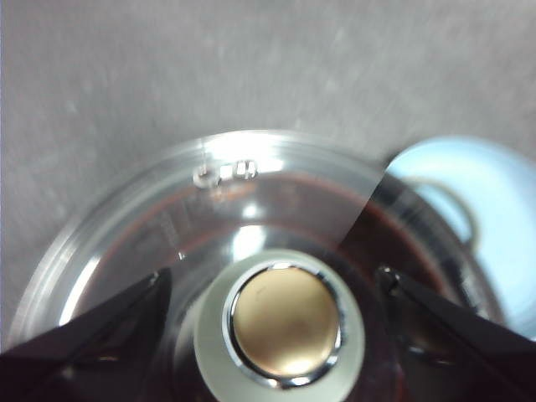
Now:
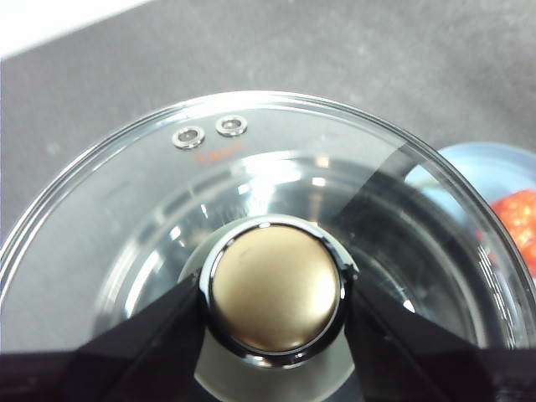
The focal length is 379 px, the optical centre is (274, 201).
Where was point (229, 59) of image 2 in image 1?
[198, 35]
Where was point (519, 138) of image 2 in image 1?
[495, 136]
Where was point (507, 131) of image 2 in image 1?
[483, 129]
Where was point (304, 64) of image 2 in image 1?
[279, 45]
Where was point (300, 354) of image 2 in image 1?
moved
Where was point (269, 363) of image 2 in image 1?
moved
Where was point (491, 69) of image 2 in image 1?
[469, 63]
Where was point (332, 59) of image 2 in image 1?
[308, 42]
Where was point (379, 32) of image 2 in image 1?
[359, 17]
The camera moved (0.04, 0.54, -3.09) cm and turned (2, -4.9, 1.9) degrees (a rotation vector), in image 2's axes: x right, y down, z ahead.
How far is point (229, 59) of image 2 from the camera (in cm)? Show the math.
In image 1: (198, 35)
Lens distortion: small
Corrected for the turn = (198, 35) rotated by (-2, 4.9, -1.9) degrees = (227, 55)
Parallax in y = 55 - 59 = -4 px, too small to triangulate
Estimated depth ≈ 54.4 cm
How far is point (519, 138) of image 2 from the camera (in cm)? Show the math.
In image 1: (495, 136)
Lens distortion: small
Corrected for the turn = (495, 136) rotated by (-2, 4.9, -1.9) degrees = (537, 138)
Parallax in x = 537 - 519 = 18 px
Pixels from centre = 537 - 274 = 263 px
Depth = (focal length × move right - pixels from centre × move ahead) / parallax = (379 × 0.04 - 263 × (-3.09)) / 18 = (15.16 - (-812.67)) / 18 = 827.83 / 18 = 46.0 cm
